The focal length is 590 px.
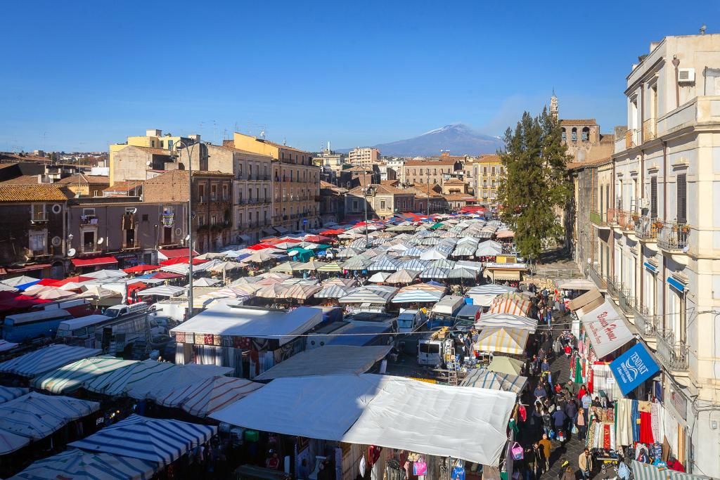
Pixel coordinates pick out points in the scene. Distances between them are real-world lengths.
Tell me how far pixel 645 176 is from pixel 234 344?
12457mm

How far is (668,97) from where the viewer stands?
43.6ft

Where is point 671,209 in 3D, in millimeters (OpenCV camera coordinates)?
(6709, -652, 12664)

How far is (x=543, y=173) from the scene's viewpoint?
36.6m

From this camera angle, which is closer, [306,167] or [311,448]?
[311,448]

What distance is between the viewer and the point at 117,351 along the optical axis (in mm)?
19531

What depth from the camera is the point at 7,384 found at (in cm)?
1590

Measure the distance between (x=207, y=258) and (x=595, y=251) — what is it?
2323cm

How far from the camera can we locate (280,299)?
1072 inches

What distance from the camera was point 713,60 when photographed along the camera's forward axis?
13.0 metres

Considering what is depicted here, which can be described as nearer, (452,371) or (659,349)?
(659,349)

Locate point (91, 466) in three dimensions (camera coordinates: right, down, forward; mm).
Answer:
(-4460, 3765, 9766)

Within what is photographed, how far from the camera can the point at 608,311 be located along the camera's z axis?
60.9 feet

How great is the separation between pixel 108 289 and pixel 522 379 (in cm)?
1994

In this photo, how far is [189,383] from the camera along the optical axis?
1328 cm

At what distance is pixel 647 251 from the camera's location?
48.5 feet

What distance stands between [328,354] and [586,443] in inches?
255

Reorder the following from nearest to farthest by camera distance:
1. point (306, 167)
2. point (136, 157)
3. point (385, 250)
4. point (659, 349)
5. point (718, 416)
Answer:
point (718, 416), point (659, 349), point (385, 250), point (136, 157), point (306, 167)

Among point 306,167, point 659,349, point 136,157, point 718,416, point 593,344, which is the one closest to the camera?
point 718,416

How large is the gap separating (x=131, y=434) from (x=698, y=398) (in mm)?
10465

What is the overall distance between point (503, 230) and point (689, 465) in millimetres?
41140

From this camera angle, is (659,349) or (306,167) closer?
(659,349)

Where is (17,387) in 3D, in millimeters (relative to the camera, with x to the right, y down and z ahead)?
(-8394, 3616, 14383)
